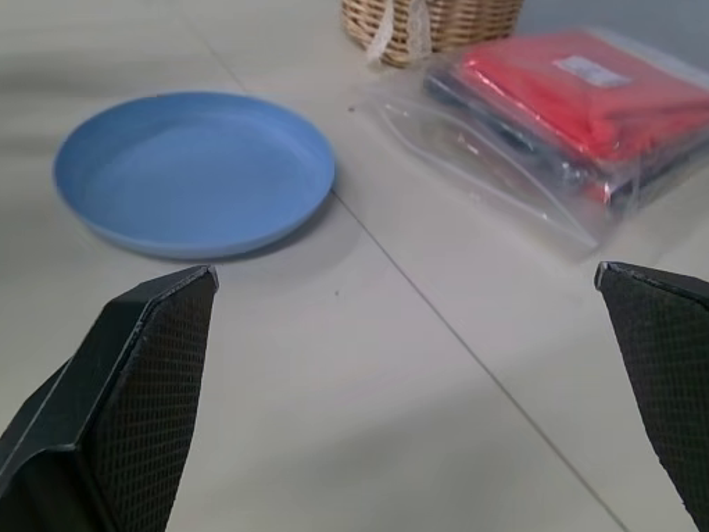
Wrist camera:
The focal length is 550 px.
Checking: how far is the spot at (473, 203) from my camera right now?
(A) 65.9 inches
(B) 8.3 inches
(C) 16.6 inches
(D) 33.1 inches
C
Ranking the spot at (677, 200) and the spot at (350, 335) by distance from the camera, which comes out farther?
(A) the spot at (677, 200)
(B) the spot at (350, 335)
A
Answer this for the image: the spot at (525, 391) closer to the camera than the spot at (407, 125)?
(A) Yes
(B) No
A
